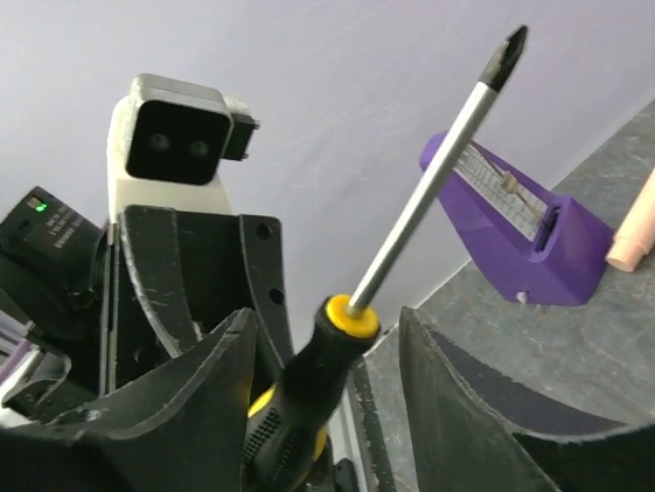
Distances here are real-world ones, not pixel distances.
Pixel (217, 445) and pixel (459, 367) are 4.9 cm apart.
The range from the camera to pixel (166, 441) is 6.9 cm.
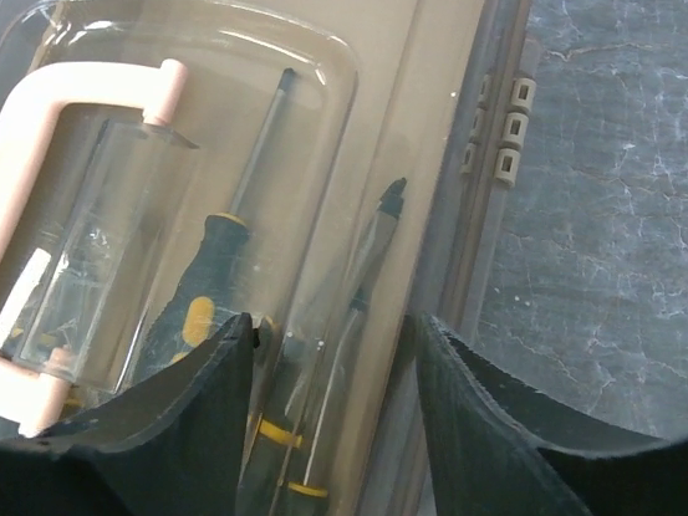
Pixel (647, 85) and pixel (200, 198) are 35.0 cm apart.
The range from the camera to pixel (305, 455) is 14.1 cm.
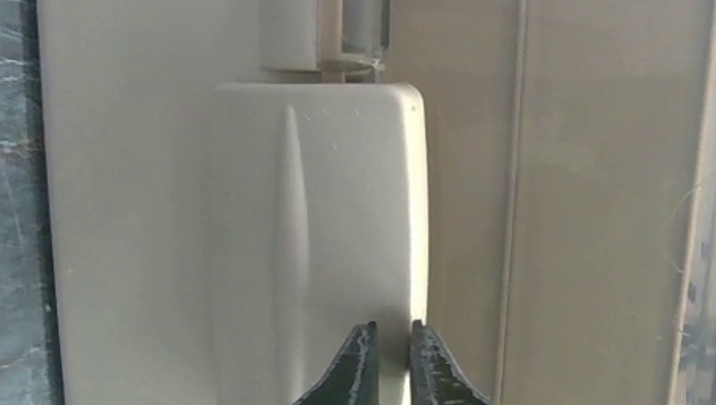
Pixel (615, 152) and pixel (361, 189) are 7.3 cm apart.
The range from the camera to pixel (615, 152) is 18.6 cm.
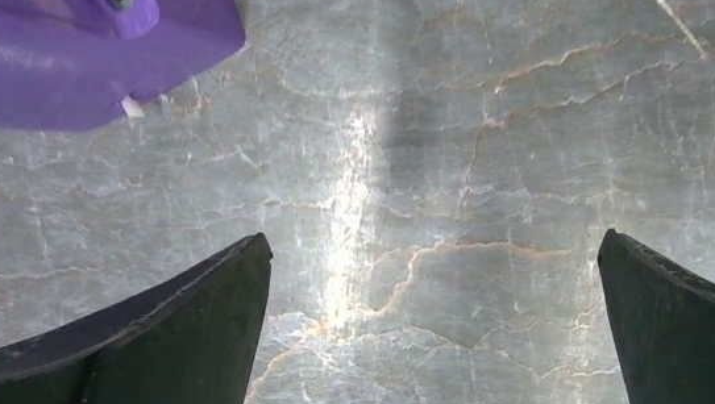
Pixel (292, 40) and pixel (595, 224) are 17.6 cm apart.
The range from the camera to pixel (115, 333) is 9.1 cm.
